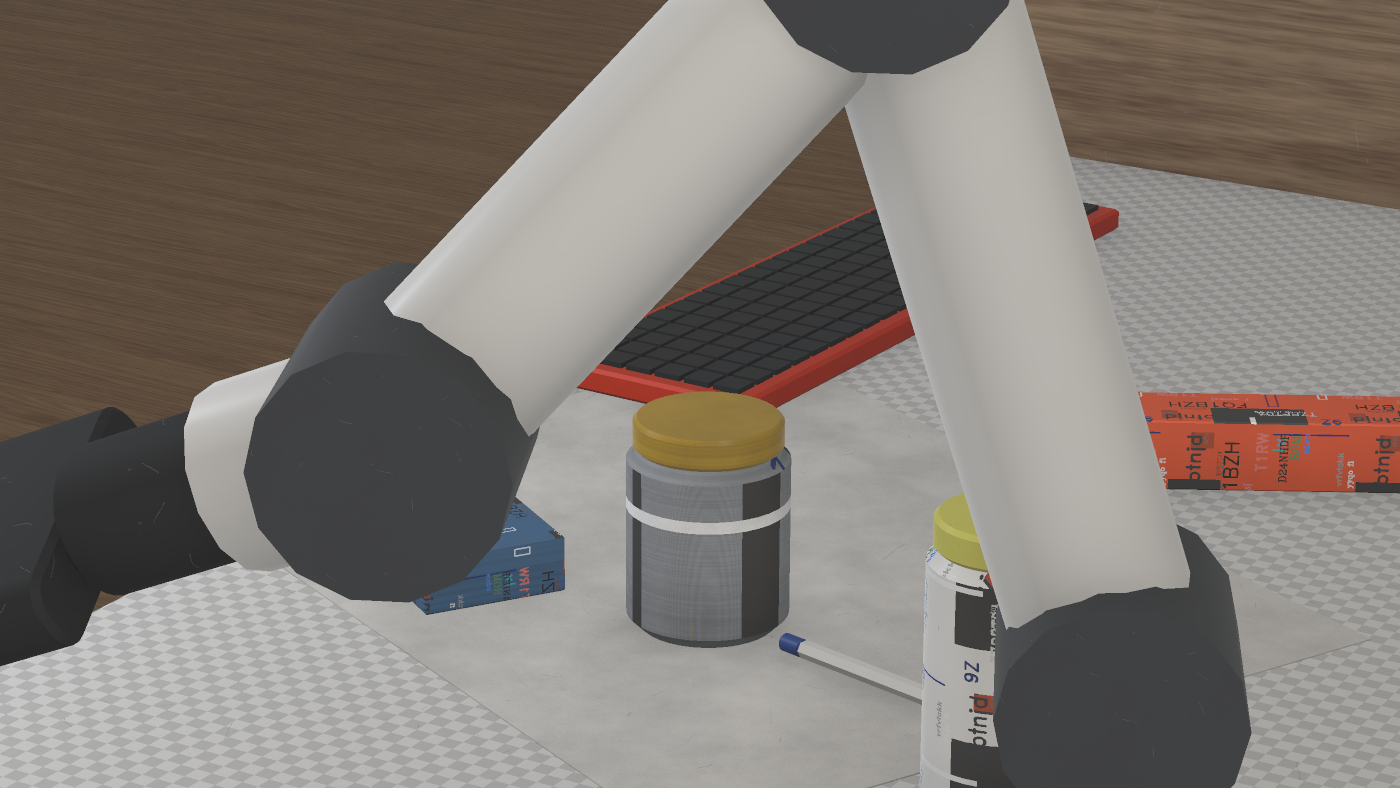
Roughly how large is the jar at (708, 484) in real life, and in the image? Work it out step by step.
Actual size ≈ 11.8 cm
Edges: (708, 392), (708, 647)
Size in pixels = 647 − 392 = 255 px
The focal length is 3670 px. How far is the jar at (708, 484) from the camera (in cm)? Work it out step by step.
Depth = focal length × actual size / size in pixels = 3670 × 11.8 / 255 = 169.8 cm
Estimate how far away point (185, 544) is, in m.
1.332
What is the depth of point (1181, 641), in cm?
133.0
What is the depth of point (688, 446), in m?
1.646
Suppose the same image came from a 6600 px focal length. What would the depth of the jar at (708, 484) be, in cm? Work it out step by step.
Depth = focal length × actual size / size in pixels = 6600 × 11.8 / 255 = 305.4 cm
